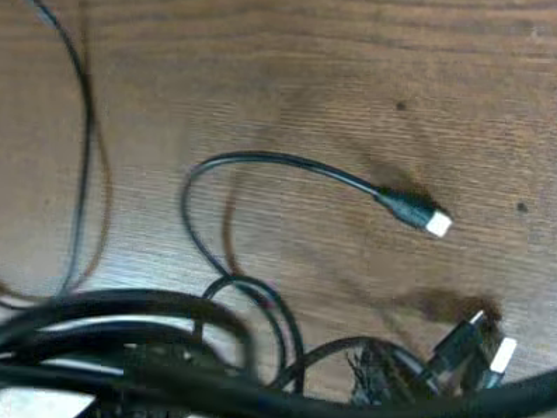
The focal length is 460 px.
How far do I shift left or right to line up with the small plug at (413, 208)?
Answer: Right by 49 mm
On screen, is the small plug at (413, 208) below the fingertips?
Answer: No
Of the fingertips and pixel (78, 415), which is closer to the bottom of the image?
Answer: Pixel (78, 415)
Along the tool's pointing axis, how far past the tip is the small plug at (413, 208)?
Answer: 75 mm
